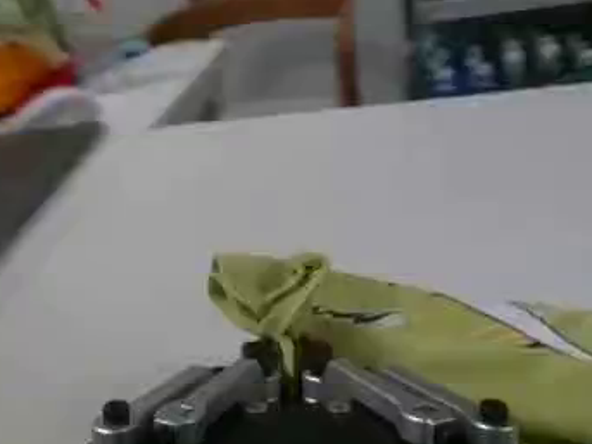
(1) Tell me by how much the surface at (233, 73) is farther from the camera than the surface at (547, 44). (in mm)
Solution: 664 mm
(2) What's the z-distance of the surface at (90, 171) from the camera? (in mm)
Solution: 549 mm
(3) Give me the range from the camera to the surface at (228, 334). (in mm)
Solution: 322 mm
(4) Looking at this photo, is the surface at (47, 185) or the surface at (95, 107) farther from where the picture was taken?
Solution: The surface at (95, 107)
